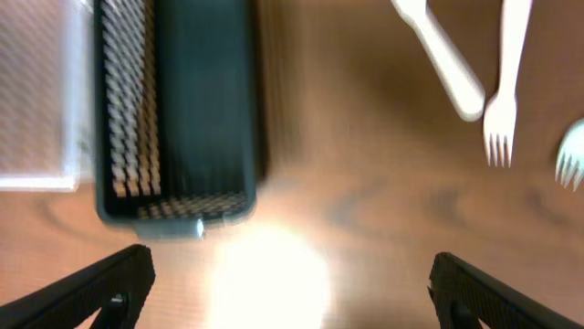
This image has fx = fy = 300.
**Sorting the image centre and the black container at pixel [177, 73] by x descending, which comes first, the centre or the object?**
The centre

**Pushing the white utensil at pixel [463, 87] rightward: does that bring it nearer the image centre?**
No

